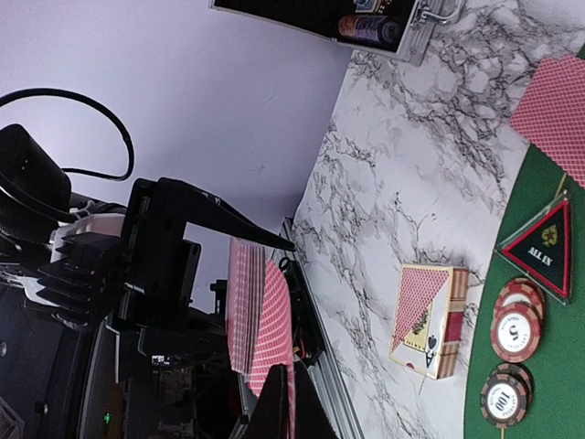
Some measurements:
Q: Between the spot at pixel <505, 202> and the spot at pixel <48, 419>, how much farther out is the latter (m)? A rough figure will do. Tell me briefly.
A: Depth difference is 2.42 m.
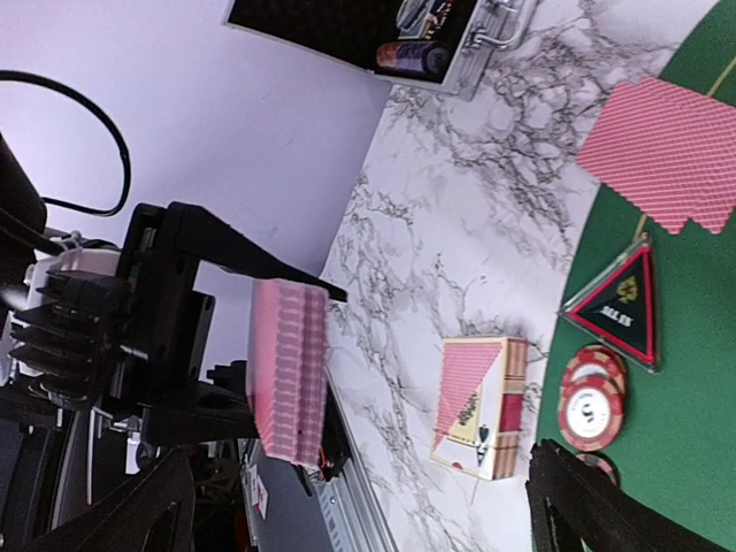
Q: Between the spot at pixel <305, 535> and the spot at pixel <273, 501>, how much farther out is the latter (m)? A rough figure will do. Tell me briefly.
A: Depth difference is 0.15 m.
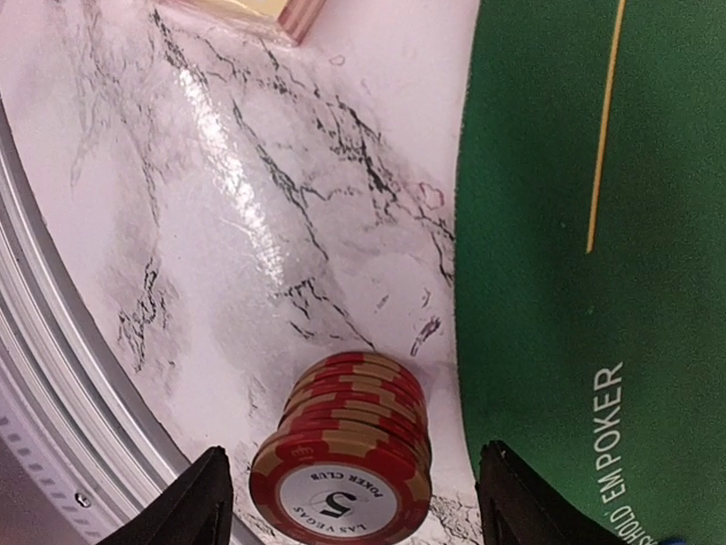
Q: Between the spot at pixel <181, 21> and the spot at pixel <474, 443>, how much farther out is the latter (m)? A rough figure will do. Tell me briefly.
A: Depth difference is 0.03 m.
